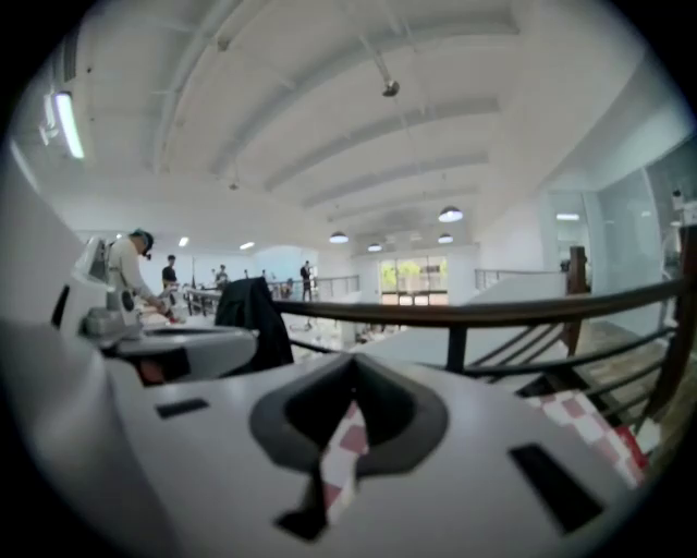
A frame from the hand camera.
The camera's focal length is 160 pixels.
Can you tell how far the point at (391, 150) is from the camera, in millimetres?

2862 millimetres

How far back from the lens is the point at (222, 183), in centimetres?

295.1 centimetres

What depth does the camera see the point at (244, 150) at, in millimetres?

2372 millimetres

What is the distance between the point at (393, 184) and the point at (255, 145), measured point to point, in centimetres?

331.0 centimetres

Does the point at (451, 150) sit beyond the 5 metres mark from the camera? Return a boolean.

false

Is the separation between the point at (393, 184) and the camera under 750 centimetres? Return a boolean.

true

